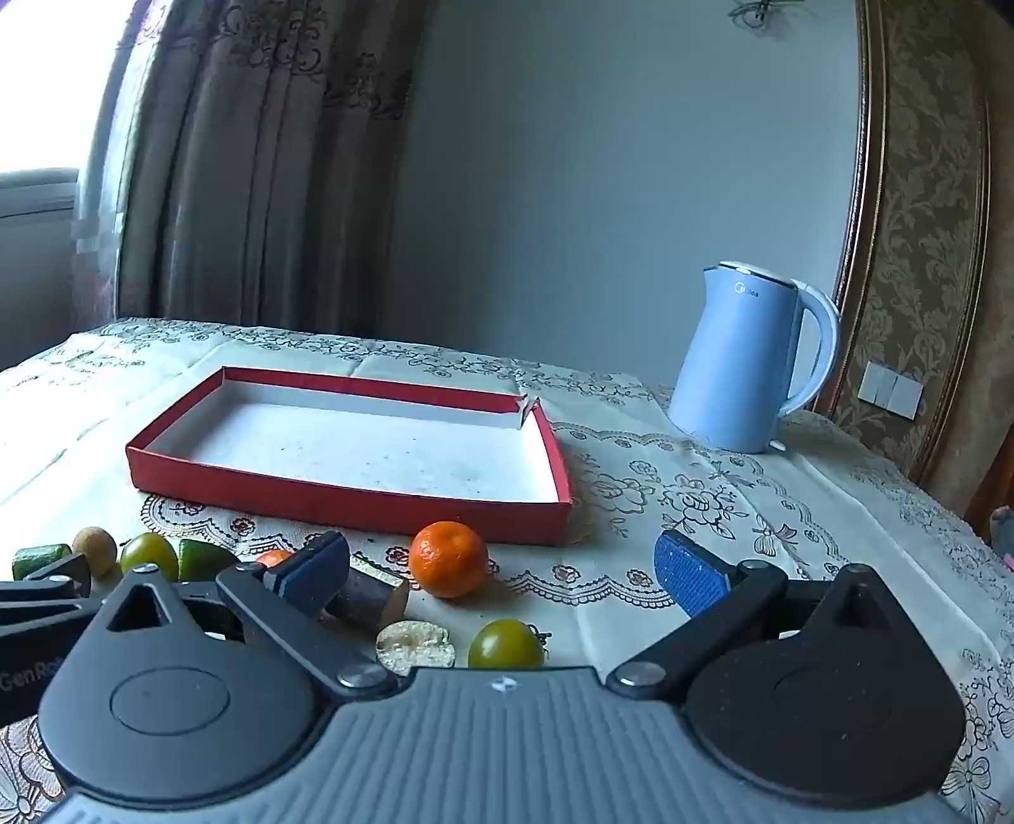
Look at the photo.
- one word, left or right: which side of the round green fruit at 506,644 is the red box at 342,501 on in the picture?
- Left
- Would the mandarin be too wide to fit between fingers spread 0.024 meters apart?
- Yes
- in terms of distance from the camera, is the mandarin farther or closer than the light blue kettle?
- Closer
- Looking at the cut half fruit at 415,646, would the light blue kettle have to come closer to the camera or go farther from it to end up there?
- Closer
